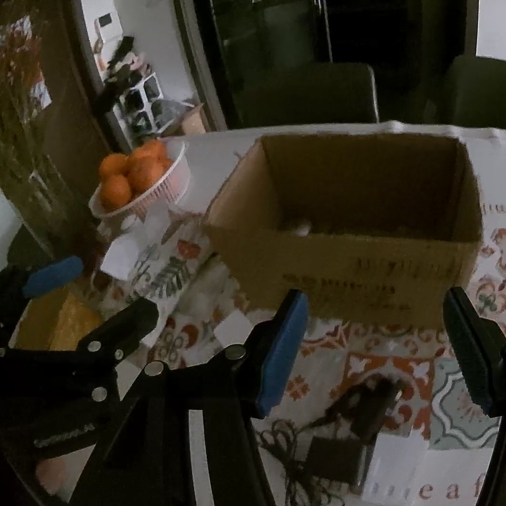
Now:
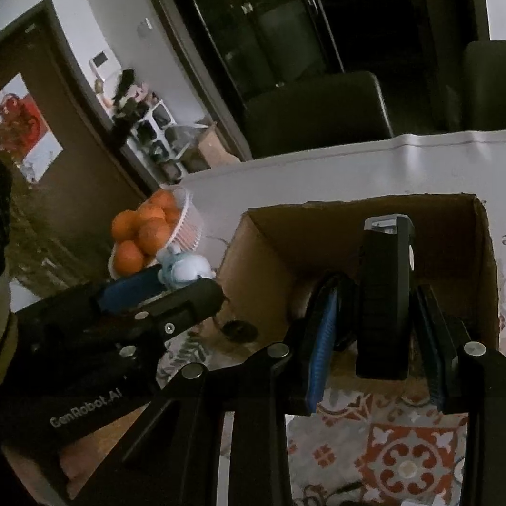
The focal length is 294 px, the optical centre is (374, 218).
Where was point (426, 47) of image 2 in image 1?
[414, 62]
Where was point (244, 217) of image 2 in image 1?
[257, 143]
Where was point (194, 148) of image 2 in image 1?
[177, 125]
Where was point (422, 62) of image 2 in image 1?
[408, 75]
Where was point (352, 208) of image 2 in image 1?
[357, 139]
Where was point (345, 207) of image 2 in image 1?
[351, 138]
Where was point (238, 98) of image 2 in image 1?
[228, 83]
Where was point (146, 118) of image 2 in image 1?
[137, 87]
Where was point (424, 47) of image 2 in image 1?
[413, 61]
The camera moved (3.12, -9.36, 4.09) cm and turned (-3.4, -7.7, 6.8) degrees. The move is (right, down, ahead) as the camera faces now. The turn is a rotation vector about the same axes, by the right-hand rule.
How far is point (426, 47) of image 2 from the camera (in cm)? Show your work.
Match in image 1: (414, 62)
Lens distortion: too large to triangulate
Depth by eye ≈ 129.0 cm
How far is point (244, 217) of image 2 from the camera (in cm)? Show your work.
Match in image 1: (257, 143)
Lens distortion: too large to triangulate
Depth by eye ≈ 28.5 cm
